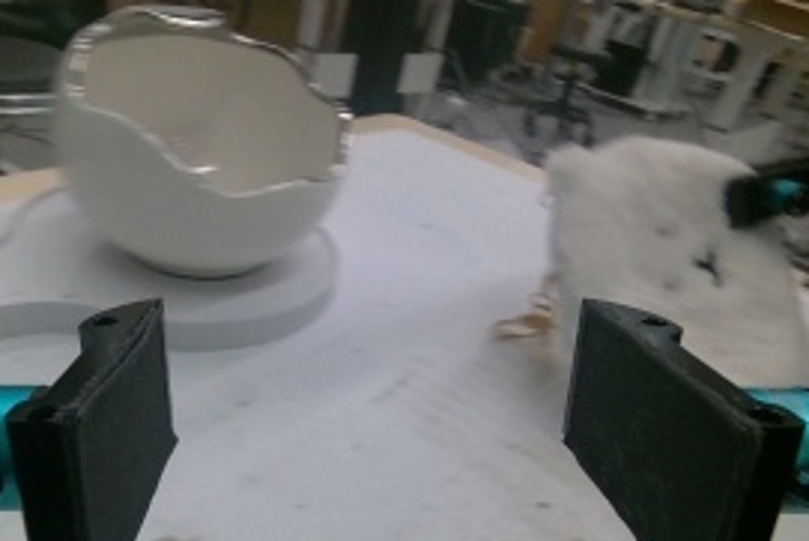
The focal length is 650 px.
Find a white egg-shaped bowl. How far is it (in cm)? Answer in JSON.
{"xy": [201, 135], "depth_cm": 36.0}
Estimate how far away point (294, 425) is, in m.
0.258
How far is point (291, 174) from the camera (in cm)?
34.2
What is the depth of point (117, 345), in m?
0.088
